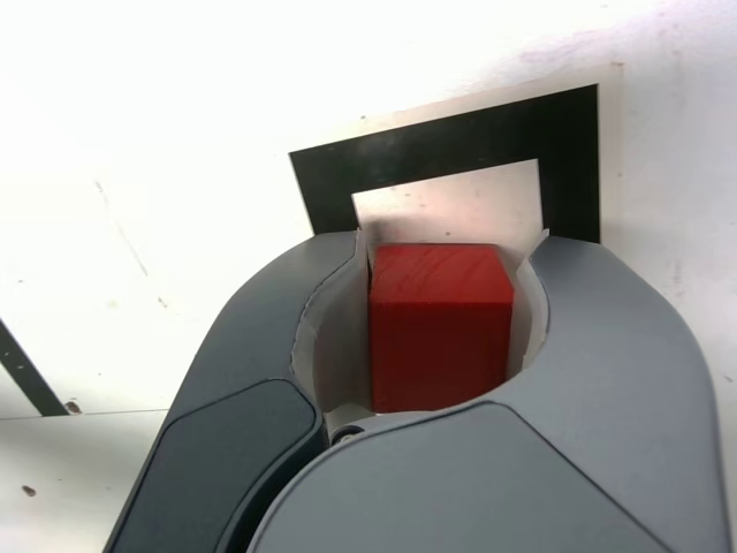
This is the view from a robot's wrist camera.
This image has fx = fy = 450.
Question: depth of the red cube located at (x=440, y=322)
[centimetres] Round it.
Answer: 12 centimetres or so.

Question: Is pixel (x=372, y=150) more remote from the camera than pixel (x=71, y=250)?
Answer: no

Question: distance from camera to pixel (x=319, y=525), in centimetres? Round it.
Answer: 5 centimetres or so.

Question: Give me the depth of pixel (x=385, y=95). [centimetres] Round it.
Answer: Somewhere near 14 centimetres.

